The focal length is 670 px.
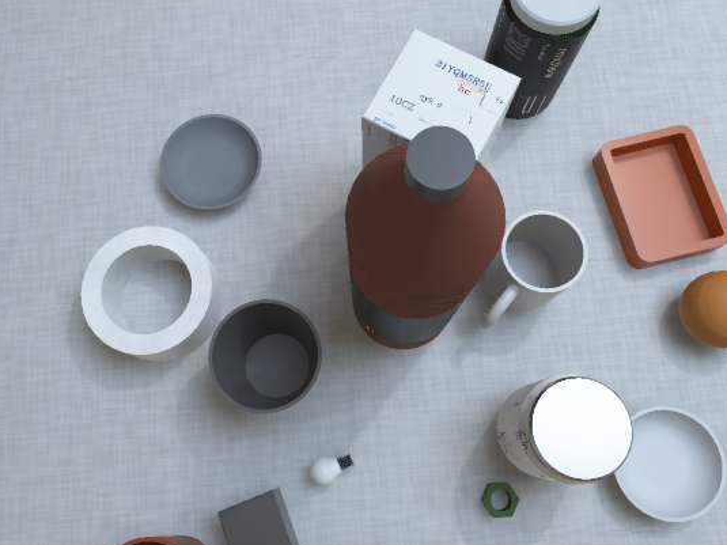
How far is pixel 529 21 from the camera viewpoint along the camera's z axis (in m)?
0.499

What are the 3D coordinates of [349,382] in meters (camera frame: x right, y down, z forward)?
(-0.012, 0.095, 0.577)

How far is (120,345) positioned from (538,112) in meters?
0.425

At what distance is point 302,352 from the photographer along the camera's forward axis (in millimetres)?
579

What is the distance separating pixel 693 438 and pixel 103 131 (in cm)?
59.1

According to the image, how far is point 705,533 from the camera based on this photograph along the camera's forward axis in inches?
21.56

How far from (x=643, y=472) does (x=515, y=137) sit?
0.312 metres

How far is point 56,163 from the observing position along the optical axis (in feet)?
2.055

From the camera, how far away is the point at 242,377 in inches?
22.12

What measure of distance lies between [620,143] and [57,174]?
0.519 meters

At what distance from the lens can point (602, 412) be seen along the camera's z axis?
465 mm

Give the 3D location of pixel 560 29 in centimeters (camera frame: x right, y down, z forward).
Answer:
(14.5, -17.9, 49.6)

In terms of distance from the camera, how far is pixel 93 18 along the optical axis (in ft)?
2.179

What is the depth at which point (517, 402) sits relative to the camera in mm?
509

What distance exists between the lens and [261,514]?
511mm

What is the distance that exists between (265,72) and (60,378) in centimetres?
34.2

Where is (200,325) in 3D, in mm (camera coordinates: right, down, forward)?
(-134, 44, 546)
